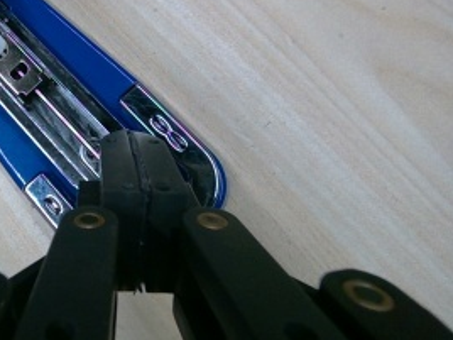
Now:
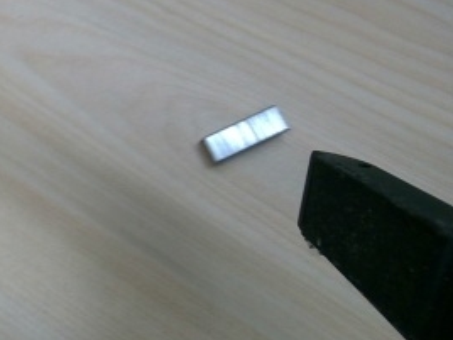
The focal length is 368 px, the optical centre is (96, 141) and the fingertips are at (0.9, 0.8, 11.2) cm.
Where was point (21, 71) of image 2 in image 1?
[369, 88]
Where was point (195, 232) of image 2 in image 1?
out of view
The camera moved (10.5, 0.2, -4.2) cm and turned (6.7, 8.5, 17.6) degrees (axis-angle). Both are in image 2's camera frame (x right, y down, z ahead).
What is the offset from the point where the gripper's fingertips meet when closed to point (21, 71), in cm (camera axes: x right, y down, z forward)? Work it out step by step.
Same point in image 1: (369, 88)
Lens distortion: small
Without the rotation = (369, 88) rotated by (-6.7, -8.5, -17.6) degrees = (270, 70)
Disparity in x = 270 − 21 = 249 px
Pixels from centre = 270 − 96 = 174 px
Depth = (focal length × move right − pixels from centre × move ahead) ÷ disparity = (368 × 10.5 − 174 × (-4.2)) ÷ 249 = (3864 − (-730.8)) ÷ 249 = 4594.8 ÷ 249 = 18.5 cm
Right of the camera = (x − centre x) × depth ÷ focal length = (21 − 96) × 18.5 ÷ 368 = -3.8 cm
Down from the camera = (y − centre y) × depth ÷ focal length = (71 − 141) × 18.5 ÷ 368 = -3.5 cm
From the fingertips = (right, down, depth) − fingertips = (-3.8, -3.5, 18.5) − (0.9, 0.8, 11.2) = (-4.7, -4.3, 7.3) cm
Would closing now pinch that exact spot? no
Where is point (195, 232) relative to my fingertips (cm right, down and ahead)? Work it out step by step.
Same point in image 1: out of view, so can't triangulate
Estimated depth ≈ 15.9 cm
Right of the camera = (x − centre x) × depth ÷ focal length = (195 − 96) × 15.9 ÷ 368 = 4.3 cm
Down from the camera = (y − centre y) × depth ÷ focal length = (232 − 141) × 15.9 ÷ 368 = 3.9 cm
From the fingertips = (right, down, depth) − fingertips = (4.3, 3.9, 15.9) − (0.9, 0.8, 11.2) = (3.4, 3.1, 4.7) cm
Would closing now pinch that exact spot? no
